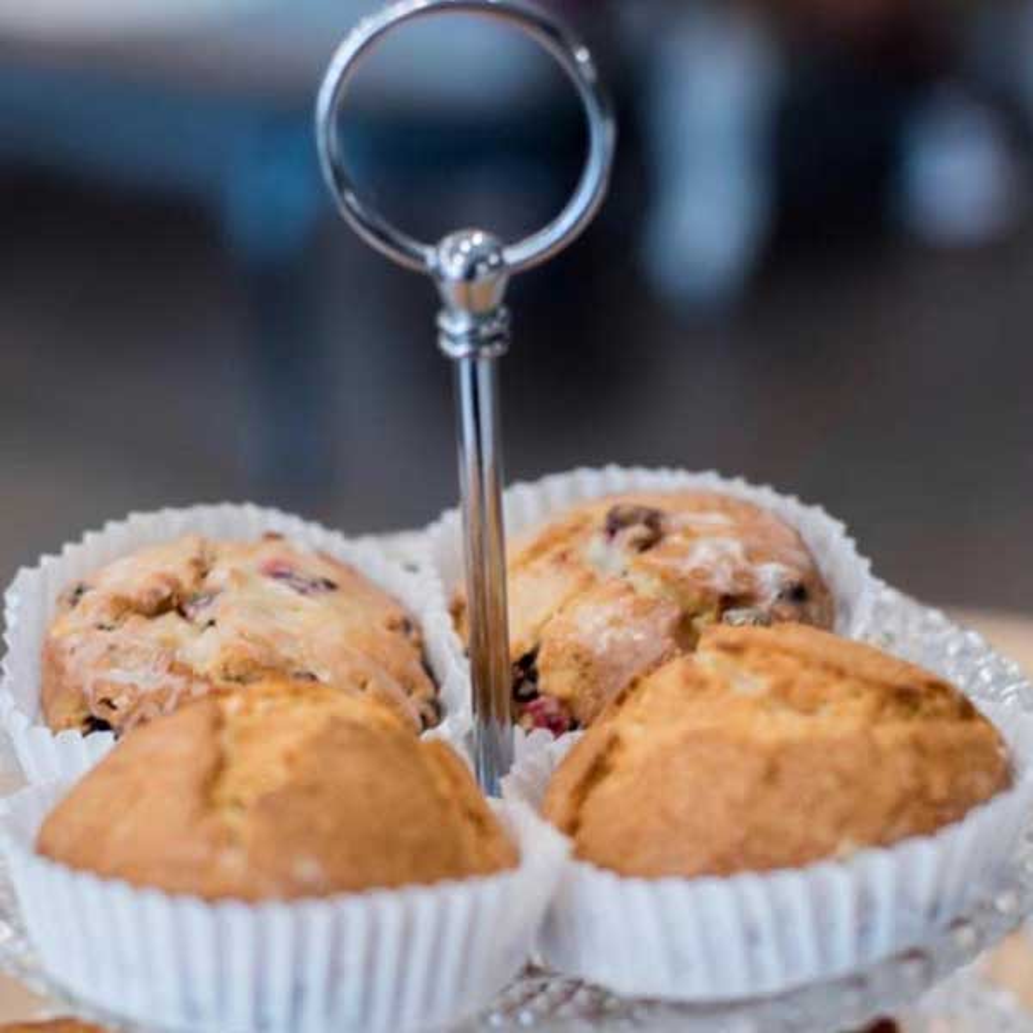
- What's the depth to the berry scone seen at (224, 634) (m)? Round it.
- 0.53 m
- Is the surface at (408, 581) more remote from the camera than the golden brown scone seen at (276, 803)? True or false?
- true
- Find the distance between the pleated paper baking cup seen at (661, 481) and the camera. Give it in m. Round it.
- 0.61 m
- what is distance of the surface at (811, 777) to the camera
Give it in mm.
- 451 mm
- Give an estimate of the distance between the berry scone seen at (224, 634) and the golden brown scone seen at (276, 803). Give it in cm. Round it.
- 9 cm
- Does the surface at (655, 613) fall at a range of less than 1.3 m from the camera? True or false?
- true
